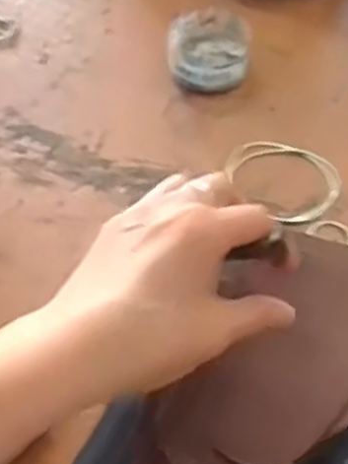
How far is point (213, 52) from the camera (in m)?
0.558
